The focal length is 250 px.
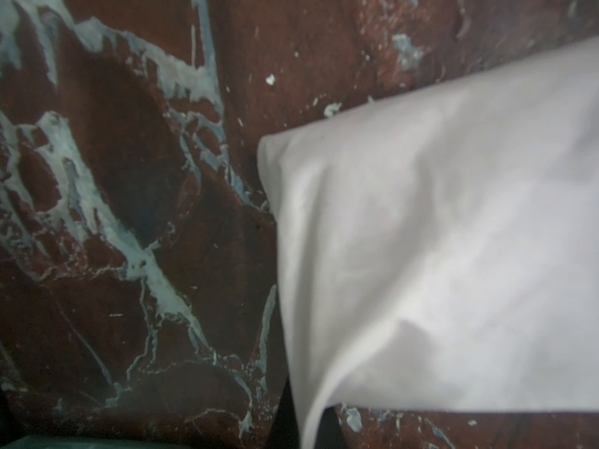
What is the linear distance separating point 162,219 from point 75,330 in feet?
0.291

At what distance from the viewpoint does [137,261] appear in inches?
4.50

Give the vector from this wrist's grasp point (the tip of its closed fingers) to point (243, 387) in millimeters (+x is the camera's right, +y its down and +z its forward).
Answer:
(-29, 24, 26)

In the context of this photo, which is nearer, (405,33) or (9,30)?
(405,33)

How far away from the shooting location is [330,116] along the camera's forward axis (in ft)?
0.263

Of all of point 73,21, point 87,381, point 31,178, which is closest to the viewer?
point 73,21

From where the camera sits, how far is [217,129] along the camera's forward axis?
9.0 cm

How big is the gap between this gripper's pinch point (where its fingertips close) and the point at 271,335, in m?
0.020

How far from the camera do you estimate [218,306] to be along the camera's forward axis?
0.365 feet

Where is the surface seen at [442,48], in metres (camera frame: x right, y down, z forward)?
(0.040, -0.046, 0.069)

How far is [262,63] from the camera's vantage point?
0.264 feet

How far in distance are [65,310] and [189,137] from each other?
4.60 inches

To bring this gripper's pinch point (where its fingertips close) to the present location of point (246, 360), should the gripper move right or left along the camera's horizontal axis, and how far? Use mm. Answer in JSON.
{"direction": "left", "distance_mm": 27}

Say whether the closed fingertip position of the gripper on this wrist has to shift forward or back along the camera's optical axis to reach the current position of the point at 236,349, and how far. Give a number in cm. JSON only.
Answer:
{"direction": "forward", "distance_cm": 2.1}

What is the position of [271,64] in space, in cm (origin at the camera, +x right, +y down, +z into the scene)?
(-0.9, -4.8, 8.0)

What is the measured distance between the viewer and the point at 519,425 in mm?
96

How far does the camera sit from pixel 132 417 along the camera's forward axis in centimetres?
14.7

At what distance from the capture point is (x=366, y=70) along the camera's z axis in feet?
0.245

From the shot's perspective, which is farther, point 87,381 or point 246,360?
point 87,381

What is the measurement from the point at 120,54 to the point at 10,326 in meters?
0.162

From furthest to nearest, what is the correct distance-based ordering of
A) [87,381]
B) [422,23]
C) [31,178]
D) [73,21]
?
[87,381] → [31,178] → [73,21] → [422,23]

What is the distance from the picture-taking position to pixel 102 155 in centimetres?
10.3

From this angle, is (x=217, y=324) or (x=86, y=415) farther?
(x=86, y=415)

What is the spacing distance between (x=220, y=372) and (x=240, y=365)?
0.040 ft

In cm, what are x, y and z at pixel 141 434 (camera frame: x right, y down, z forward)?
(-9.3, 11.6, 15.0)

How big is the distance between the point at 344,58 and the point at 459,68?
0.105 ft

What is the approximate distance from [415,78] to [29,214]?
0.562ft
